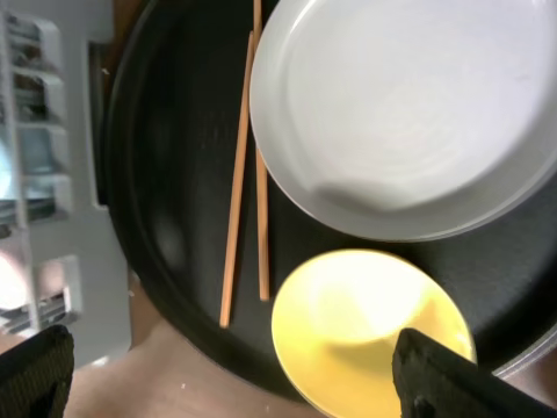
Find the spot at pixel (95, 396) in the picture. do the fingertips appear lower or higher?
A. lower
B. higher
B.
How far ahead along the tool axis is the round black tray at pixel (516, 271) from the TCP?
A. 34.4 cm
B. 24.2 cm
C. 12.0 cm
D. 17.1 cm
C.
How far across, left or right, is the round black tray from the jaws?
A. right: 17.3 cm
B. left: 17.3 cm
A.
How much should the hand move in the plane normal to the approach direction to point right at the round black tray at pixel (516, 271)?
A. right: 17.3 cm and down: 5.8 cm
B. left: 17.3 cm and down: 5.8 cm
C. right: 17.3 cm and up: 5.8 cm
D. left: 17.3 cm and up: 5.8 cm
A.
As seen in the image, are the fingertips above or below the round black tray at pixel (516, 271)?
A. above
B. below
B.
